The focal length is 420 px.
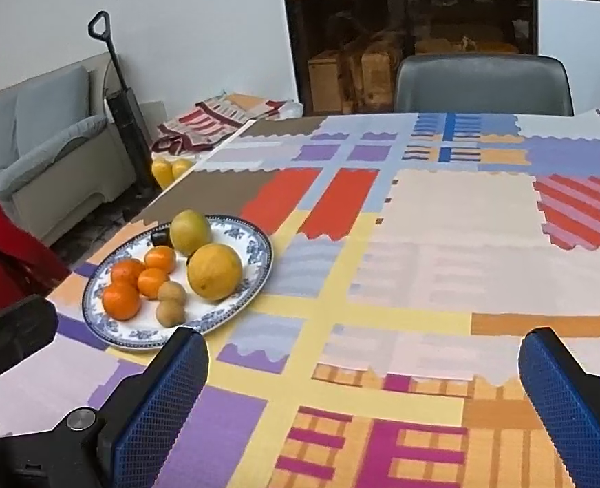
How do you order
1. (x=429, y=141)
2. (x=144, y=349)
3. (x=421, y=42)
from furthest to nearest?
(x=421, y=42) → (x=429, y=141) → (x=144, y=349)

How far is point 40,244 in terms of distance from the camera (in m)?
0.618

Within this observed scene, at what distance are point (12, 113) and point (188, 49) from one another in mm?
1509

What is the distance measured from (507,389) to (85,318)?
396 mm

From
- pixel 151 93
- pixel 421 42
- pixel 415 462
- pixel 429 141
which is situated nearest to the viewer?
pixel 415 462

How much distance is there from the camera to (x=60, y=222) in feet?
6.329

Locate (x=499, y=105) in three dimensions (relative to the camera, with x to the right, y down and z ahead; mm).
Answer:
(397, -278, 756)

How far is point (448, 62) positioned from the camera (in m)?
0.781

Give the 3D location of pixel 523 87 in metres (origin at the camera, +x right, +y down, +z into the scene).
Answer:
(0.449, -0.317, 0.732)

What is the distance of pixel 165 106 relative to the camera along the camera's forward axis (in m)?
2.128

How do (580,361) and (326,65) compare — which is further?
(326,65)

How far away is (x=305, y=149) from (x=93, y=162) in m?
1.777

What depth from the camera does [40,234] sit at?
1.807 meters

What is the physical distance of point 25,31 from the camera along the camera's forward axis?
218.7 cm

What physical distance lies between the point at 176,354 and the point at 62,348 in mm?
370

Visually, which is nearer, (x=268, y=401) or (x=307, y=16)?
(x=268, y=401)

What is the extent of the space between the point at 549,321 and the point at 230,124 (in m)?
1.522

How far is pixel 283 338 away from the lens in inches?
14.21

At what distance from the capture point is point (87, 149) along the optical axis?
199.6 cm

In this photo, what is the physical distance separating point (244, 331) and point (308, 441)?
13.0 centimetres

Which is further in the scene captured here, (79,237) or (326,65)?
(79,237)

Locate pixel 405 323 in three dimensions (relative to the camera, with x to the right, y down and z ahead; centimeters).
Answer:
(8.8, 6.8, 34.7)

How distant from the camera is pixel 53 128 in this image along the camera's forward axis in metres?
2.133
